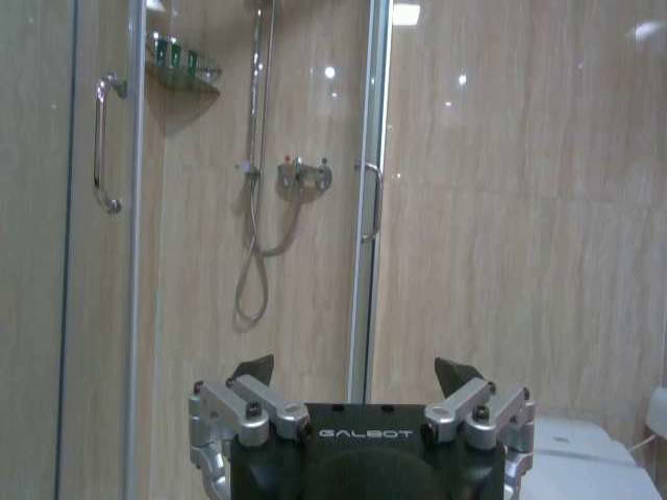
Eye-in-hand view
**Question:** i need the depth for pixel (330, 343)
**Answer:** Approx. 4.2 feet.

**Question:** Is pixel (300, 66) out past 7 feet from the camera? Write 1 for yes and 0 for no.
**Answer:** 0

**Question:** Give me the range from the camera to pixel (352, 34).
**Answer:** Approx. 4.3 feet.

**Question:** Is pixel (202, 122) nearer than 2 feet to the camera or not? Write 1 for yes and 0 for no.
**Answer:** 0

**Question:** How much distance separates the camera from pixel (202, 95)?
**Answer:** Approx. 4.4 feet.

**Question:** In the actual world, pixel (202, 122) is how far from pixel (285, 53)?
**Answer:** Approx. 1.2 feet.

